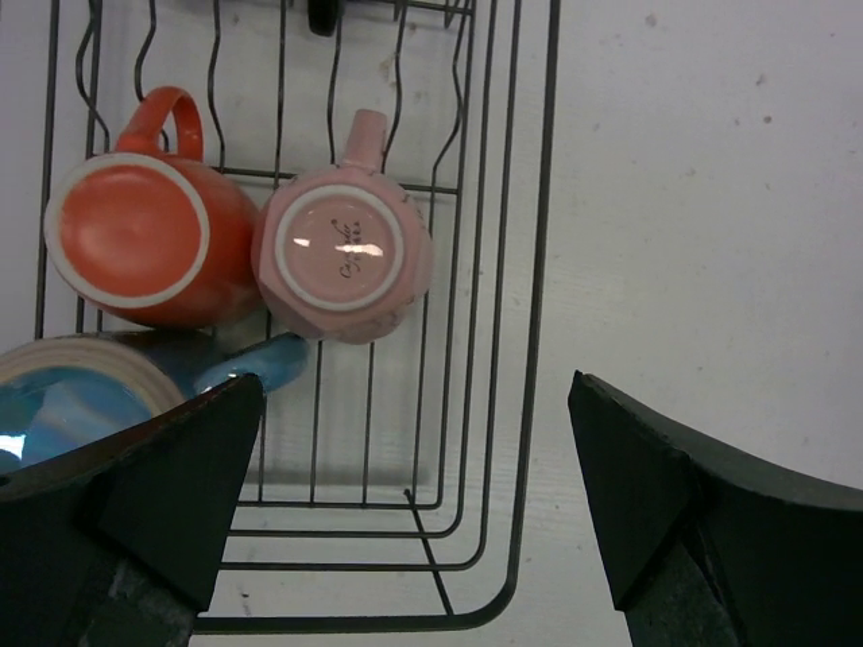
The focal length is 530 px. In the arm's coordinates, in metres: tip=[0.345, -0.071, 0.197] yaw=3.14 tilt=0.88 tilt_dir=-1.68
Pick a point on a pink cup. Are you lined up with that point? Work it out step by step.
Pink cup: pixel (343, 241)
Going straight down, the gripper lands at: (385, 374)
Offset right in the image: about -0.021 m
Offset up in the image: about 0.058 m
Image right, in the arm's axes = (cos(yaw), sin(yaw)) = (cos(3.14), sin(3.14)) = (-1.000, 0.002)
Image up, in the arm's axes = (-sin(yaw), cos(yaw)) = (-0.002, -1.000)
Move = offset right * image right + offset up * image up = -0.021 * (-1.000, 0.002) + 0.058 * (-0.002, -1.000) = (0.021, -0.058) m
Goal = tip + move = (0.345, -0.071) + (0.021, -0.058) = (0.366, -0.129) m
Length of the move = sqrt(0.021^2 + (-0.058)^2) = 0.062 m
Lined up (within 0.02 m)? 0.062 >= 0.02, so no
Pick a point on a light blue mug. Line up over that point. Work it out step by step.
Light blue mug: pixel (76, 390)
Going straight down, the gripper lands at: (385, 374)
Offset right in the image: about -0.112 m
Offset up in the image: about 0.004 m
Image right, in the arm's axes = (cos(yaw), sin(yaw)) = (cos(3.14), sin(3.14)) = (-1.000, 0.002)
Image up, in the arm's axes = (-sin(yaw), cos(yaw)) = (-0.002, -1.000)
Move = offset right * image right + offset up * image up = -0.112 * (-1.000, 0.002) + 0.004 * (-0.002, -1.000) = (0.112, -0.004) m
Goal = tip + move = (0.345, -0.071) + (0.112, -0.004) = (0.457, -0.075) m
Length of the move = sqrt(0.112^2 + (-0.004)^2) = 0.112 m
Lined up before the move (within 0.02 m)? 0.112 >= 0.02, so no
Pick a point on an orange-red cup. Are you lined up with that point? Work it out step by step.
Orange-red cup: pixel (149, 229)
Going straight down, the gripper lands at: (385, 374)
Offset right in the image: about -0.093 m
Offset up in the image: about 0.062 m
Image right, in the arm's axes = (cos(yaw), sin(yaw)) = (cos(3.14), sin(3.14)) = (-1.000, 0.002)
Image up, in the arm's axes = (-sin(yaw), cos(yaw)) = (-0.002, -1.000)
Move = offset right * image right + offset up * image up = -0.093 * (-1.000, 0.002) + 0.062 * (-0.002, -1.000) = (0.093, -0.062) m
Goal = tip + move = (0.345, -0.071) + (0.093, -0.062) = (0.438, -0.133) m
Length of the move = sqrt(0.093^2 + (-0.062)^2) = 0.112 m
Lined up (within 0.02 m)? 0.112 >= 0.02, so no
